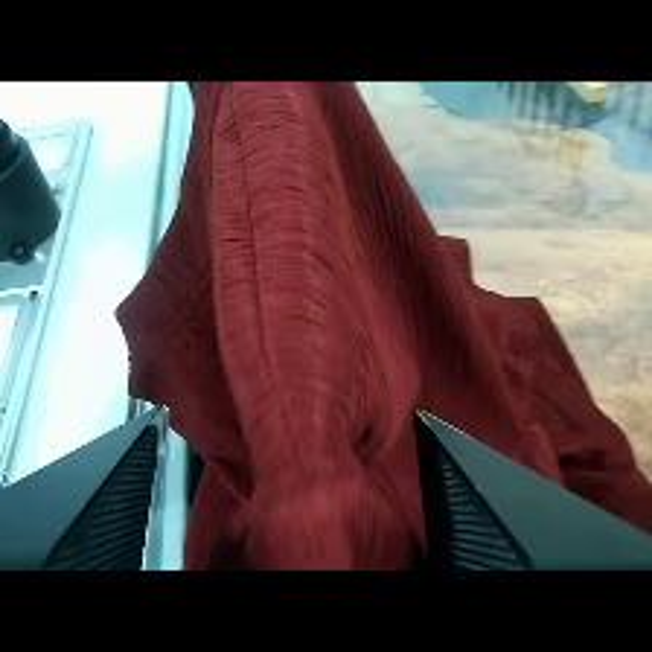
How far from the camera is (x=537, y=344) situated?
442 millimetres

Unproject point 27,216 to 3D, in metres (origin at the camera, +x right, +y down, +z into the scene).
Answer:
(-0.224, -0.127, 0.588)

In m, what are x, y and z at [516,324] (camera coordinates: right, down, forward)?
(0.160, -0.025, 0.457)

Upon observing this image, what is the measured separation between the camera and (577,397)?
16.07 inches

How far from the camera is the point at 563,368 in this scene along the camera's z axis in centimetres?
42.6

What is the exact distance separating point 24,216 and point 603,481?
1.627 ft

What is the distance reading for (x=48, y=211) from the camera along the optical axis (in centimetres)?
60.8

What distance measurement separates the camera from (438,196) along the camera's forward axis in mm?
582

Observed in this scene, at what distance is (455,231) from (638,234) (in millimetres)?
134

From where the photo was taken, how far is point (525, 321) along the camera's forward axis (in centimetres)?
45.8

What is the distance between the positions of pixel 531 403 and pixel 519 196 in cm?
23.1

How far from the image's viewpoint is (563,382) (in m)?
0.42

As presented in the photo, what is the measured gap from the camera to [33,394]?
0.50 metres

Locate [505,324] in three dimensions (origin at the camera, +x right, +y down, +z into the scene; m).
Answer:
(0.152, -0.025, 0.457)

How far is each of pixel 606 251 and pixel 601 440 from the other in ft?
0.59

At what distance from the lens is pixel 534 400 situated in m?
0.41
